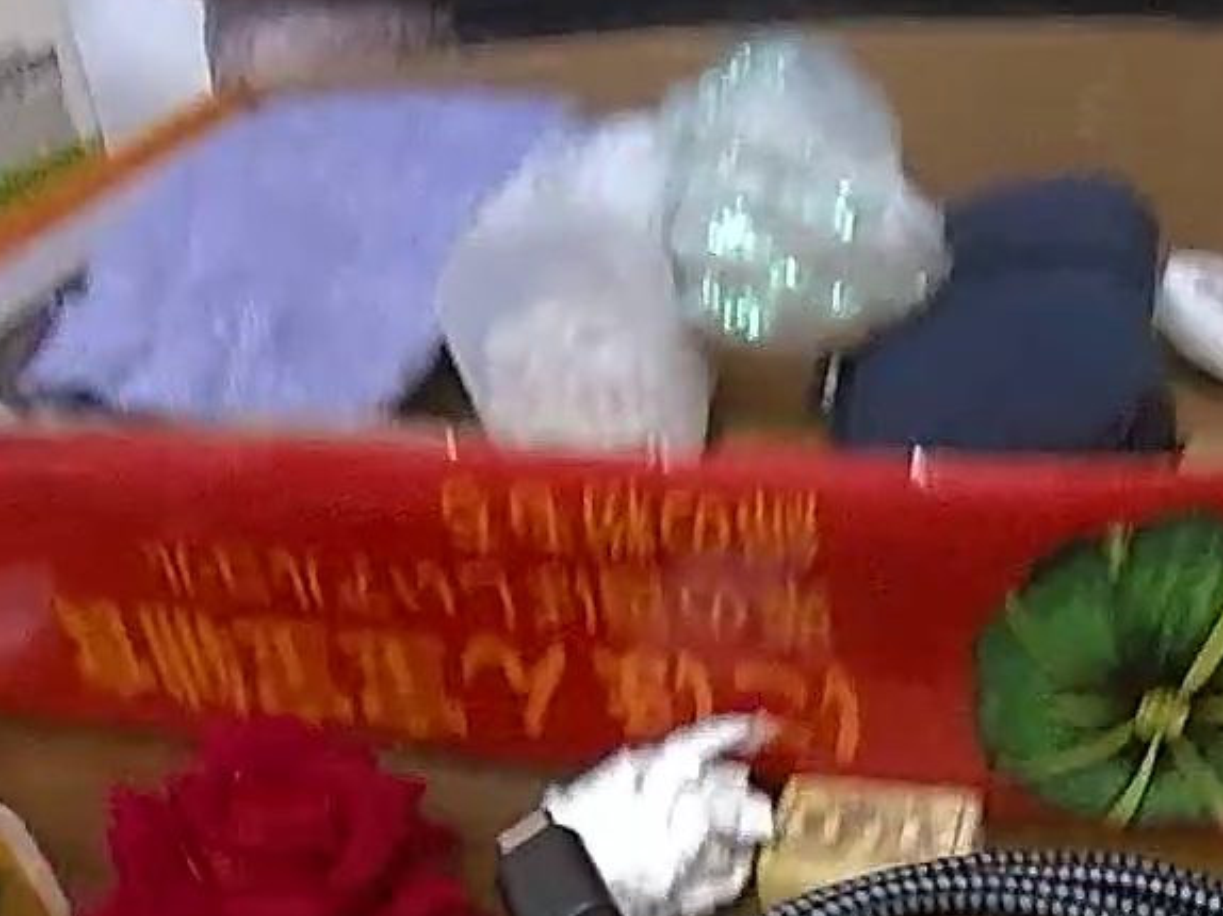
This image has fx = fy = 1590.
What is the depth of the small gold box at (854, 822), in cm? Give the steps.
Physical span ≈ 3.2 cm
Edges: (773, 843), (970, 792)
Span in the image = sqrt((970 - 773)^2 + (843 - 792)^2) = 203 px
Distance = focal length * physical span / span in the image = 1590 * 3.2 / 203 = 25.1 cm
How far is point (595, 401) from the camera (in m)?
0.324
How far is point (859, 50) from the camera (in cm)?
40.1
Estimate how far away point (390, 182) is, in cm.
39.7
